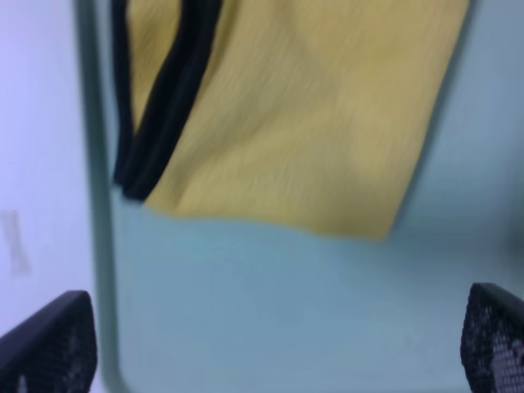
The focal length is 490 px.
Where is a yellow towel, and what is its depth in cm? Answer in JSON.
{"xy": [303, 137], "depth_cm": 25.9}
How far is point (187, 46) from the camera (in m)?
0.241
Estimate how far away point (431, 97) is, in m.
0.262
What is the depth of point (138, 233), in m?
0.291
